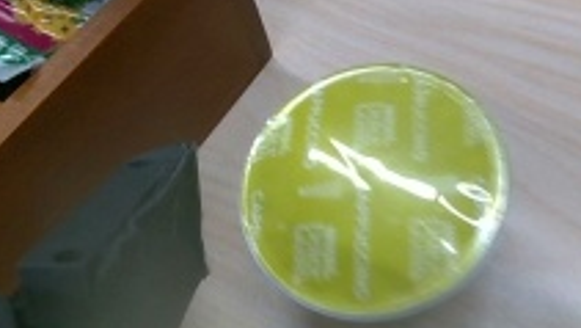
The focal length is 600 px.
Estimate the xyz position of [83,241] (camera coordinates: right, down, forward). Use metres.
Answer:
(-0.022, 0.008, 0.069)

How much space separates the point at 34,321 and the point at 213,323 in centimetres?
8.7

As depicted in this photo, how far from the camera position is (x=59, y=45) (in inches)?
5.46

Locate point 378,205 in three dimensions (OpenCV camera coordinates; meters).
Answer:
(0.017, 0.008, 0.111)

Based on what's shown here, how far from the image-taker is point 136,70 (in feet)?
0.452

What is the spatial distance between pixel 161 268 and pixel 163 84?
0.074m

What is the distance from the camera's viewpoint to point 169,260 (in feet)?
0.281

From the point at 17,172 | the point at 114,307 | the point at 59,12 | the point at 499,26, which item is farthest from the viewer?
the point at 499,26

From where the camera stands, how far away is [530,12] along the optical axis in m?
0.170

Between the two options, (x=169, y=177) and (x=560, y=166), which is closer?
(x=169, y=177)

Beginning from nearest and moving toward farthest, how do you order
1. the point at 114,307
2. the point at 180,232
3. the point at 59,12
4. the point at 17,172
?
the point at 114,307
the point at 180,232
the point at 17,172
the point at 59,12

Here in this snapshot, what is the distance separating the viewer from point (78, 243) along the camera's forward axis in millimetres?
69

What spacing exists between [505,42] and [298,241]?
9.6 cm

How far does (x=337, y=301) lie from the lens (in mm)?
105

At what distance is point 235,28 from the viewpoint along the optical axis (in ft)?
0.529

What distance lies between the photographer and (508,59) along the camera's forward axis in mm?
164

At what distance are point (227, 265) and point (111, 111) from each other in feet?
0.155

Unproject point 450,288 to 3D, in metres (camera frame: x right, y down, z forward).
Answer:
(0.028, 0.021, 0.102)

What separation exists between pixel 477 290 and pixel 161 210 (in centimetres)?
8.5

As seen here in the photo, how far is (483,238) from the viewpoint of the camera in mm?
105

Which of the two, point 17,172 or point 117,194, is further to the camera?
point 17,172

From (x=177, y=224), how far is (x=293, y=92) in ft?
0.306
